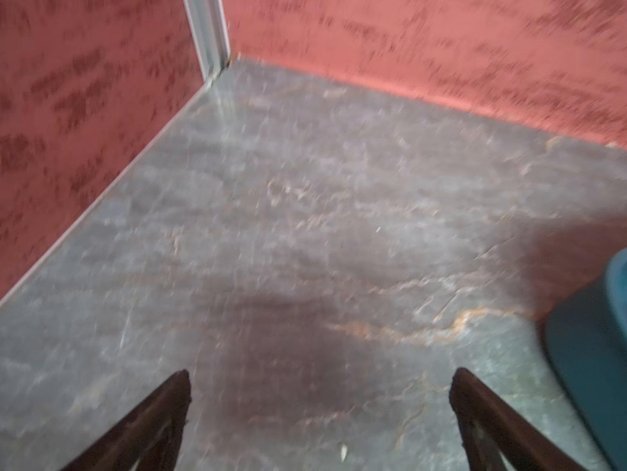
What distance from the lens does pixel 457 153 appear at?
11.63 inches

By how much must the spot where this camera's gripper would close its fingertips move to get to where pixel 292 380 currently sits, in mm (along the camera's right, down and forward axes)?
(-15, 35, 73)

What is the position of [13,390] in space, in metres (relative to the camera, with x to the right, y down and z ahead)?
(-0.172, 0.083, 0.157)

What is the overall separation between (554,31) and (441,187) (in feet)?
0.70

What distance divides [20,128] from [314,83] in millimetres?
294

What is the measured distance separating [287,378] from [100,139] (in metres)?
0.29

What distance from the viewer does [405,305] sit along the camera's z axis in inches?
7.76

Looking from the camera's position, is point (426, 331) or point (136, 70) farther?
point (136, 70)

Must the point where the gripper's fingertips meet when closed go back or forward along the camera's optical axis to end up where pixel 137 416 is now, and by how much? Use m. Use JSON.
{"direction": "back", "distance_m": 0.021}

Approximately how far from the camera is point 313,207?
24.1 centimetres

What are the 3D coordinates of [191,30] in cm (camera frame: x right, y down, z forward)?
(-16.4, -25.9, 36.1)

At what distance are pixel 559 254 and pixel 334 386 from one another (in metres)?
0.23

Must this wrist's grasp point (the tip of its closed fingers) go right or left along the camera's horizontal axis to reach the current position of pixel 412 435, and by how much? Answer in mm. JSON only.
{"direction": "right", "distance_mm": 57}

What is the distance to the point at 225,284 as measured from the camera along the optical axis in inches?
7.79

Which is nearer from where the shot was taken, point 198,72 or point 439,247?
point 439,247

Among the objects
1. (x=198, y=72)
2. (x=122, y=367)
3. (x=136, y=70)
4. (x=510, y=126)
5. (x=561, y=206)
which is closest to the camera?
(x=122, y=367)

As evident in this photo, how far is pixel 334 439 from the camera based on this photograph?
15.2 centimetres

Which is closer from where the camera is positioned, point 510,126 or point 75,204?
point 75,204

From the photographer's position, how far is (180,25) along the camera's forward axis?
0.34m

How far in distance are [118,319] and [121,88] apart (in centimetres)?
23.8

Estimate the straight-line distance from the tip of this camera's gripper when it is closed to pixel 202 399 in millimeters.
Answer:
102

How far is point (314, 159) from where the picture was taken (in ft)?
0.91

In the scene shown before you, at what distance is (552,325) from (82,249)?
1.123ft

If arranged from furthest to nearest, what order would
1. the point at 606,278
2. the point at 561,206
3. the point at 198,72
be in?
the point at 198,72 → the point at 561,206 → the point at 606,278

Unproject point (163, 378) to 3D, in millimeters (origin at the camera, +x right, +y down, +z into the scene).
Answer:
(-91, 81, 164)

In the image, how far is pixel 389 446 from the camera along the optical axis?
0.15 metres

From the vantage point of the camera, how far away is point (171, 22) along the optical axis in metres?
0.33
